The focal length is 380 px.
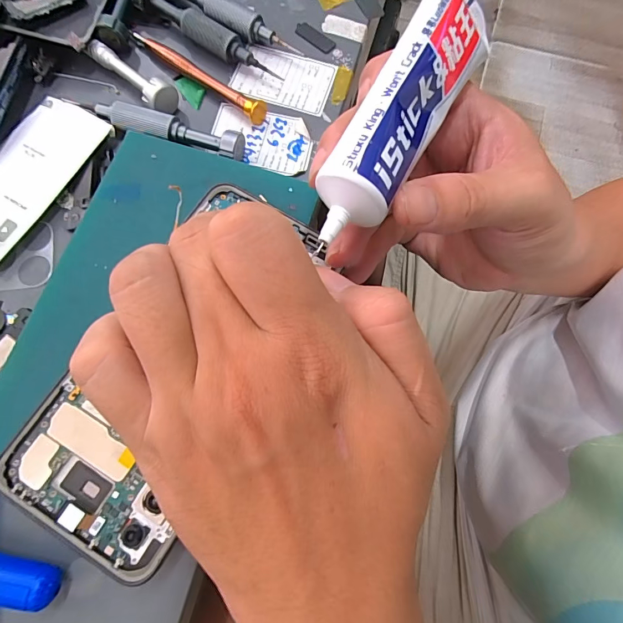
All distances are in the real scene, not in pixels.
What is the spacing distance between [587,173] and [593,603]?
1.210 meters

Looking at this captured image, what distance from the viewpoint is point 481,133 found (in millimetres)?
177

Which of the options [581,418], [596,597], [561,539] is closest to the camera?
[596,597]

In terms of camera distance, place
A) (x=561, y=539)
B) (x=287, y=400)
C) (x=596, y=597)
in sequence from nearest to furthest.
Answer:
(x=287, y=400)
(x=596, y=597)
(x=561, y=539)

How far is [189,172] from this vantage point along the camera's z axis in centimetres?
19.4

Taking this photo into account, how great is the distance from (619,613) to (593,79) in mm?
1468

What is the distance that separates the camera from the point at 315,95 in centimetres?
23.1

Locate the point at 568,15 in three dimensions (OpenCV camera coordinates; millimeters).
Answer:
(835, -961, 1222)

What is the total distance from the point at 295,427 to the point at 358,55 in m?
0.242

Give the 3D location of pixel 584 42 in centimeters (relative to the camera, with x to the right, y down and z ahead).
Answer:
(86.6, -85.2, 119.5)

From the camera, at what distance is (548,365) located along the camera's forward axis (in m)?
0.318

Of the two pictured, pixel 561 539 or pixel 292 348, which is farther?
pixel 561 539

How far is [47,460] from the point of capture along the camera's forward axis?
0.492 feet

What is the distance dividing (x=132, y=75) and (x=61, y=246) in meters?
0.107

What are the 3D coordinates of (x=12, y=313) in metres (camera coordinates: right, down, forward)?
(-0.148, 0.001, 0.187)

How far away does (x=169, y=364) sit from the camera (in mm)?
108

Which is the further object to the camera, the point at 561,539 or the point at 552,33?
the point at 552,33

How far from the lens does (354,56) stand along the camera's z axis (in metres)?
0.239

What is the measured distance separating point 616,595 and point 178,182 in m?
0.298

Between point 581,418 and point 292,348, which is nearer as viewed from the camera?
point 292,348

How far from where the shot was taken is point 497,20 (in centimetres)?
121.1

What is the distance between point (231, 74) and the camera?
0.765 ft

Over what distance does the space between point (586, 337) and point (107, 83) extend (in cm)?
37.8
